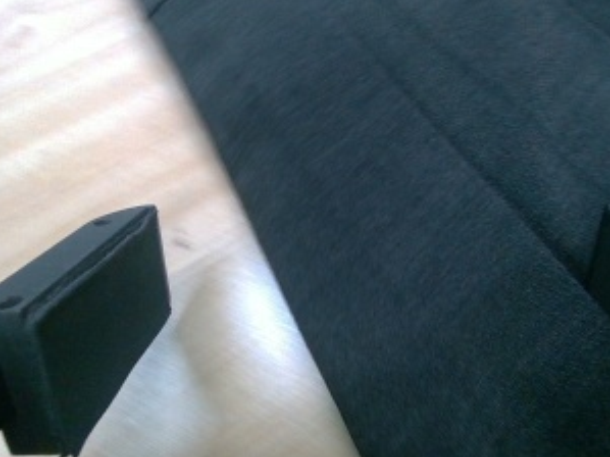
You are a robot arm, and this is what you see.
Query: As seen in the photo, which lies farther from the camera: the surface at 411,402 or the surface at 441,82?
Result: the surface at 441,82
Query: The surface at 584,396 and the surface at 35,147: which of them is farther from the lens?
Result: the surface at 35,147
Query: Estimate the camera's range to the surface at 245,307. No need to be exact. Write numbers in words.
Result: ten centimetres
